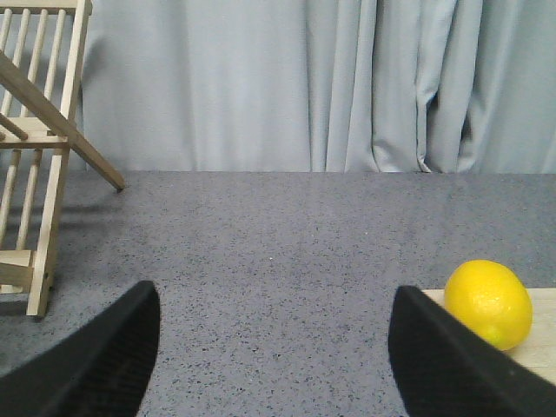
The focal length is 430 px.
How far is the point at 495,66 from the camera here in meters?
0.66

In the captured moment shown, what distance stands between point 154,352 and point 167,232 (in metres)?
0.46

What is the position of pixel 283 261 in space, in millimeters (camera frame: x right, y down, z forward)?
(6, 83, 505)

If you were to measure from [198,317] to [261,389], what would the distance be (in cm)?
10.2

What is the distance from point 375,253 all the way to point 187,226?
0.25 meters

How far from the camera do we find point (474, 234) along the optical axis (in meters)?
0.57

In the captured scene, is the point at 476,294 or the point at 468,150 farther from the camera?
the point at 468,150

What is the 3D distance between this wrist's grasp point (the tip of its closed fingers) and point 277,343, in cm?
29.7

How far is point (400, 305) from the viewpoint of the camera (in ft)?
0.35

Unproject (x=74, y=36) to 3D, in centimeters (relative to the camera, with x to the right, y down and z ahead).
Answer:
(-24.5, -18.6, 51.9)

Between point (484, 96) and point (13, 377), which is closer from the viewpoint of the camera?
point (13, 377)

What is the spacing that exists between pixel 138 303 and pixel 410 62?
0.62 metres

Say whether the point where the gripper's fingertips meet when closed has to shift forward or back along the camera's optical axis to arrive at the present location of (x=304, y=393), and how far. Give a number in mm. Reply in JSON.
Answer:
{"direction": "forward", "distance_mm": 231}

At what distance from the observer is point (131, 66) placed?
0.64 m

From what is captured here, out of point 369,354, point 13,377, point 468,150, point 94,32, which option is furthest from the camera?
point 468,150

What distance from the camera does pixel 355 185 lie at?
688mm

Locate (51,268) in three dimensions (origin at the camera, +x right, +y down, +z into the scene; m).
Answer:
(-0.228, 0.078, 0.434)

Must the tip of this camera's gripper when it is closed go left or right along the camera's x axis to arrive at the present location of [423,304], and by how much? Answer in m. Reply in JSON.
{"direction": "right", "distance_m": 0.034}

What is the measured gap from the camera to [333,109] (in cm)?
68.0

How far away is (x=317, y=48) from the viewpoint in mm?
659

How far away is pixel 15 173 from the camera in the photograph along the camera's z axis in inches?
18.35

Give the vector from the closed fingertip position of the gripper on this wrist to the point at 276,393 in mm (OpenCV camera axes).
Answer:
(-1, 130, 231)

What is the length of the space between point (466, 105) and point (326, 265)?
370mm

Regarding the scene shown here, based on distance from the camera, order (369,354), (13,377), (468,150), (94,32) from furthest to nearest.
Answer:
(468,150) → (94,32) → (369,354) → (13,377)

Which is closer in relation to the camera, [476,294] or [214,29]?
[476,294]

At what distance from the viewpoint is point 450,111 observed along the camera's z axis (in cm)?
67.8

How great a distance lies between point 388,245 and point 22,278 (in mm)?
399
